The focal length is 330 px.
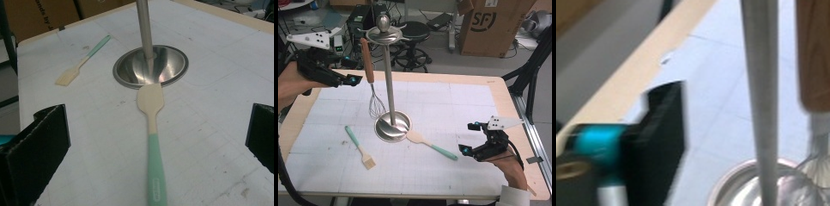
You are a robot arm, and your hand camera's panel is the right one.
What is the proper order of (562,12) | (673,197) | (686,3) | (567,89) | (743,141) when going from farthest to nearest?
(562,12) → (567,89) → (686,3) → (743,141) → (673,197)

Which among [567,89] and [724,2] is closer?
[724,2]

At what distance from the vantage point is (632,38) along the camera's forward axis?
1637 millimetres

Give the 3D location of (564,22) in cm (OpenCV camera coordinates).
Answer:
(-63.0, -40.5, 173.3)

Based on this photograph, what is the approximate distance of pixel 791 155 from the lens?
41.4 centimetres

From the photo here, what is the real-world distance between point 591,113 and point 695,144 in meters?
0.18

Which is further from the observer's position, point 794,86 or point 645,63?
point 645,63

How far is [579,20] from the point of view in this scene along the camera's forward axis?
1.81 meters

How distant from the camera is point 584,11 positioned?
5.952 ft

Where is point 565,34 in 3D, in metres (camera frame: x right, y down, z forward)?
(-0.628, -0.347, 1.752)

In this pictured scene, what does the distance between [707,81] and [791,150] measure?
6.86 inches

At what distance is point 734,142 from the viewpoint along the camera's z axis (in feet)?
1.45

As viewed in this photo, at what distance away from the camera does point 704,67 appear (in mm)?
540

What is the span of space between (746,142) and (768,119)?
22.6 cm

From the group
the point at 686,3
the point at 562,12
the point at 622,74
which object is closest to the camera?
the point at 622,74

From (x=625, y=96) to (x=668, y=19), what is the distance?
0.21 meters

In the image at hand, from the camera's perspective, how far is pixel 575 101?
4.716 ft

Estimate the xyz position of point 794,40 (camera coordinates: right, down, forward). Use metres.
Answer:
(0.174, -0.107, 0.544)

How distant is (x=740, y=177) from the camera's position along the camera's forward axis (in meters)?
0.40

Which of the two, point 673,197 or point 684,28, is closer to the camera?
point 673,197

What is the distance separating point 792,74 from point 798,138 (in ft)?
0.39

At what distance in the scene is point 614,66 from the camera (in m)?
1.53

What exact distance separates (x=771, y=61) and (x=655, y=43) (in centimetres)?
45.9
